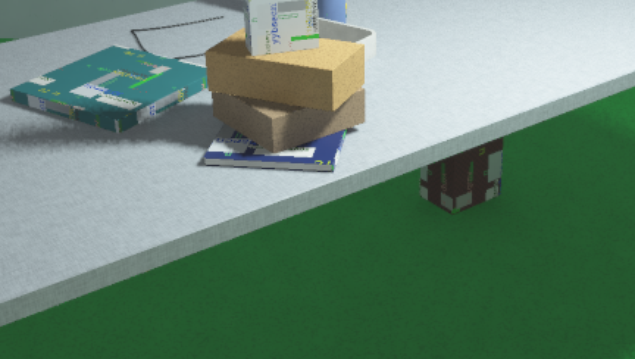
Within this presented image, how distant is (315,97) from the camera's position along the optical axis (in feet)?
3.880

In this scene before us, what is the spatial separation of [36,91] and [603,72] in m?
0.853

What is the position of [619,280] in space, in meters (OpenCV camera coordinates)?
(0.821, 0.273, 2.561)

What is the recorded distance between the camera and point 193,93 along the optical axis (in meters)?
1.397

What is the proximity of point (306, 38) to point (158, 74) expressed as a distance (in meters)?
0.311

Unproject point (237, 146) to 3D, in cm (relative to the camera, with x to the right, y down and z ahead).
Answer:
(-10.3, -4.3, 121.8)

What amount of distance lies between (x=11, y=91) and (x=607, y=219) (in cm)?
198.0

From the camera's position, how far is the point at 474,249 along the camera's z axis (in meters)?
2.720

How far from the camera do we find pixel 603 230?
2.786 meters

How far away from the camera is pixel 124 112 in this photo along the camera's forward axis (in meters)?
1.301

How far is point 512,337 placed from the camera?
2.363 meters

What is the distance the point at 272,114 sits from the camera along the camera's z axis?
118.2 centimetres

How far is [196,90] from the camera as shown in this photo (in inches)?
55.16

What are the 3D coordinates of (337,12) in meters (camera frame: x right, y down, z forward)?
(0.034, -0.283, 1.580)

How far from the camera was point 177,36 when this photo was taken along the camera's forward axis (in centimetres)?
163.4
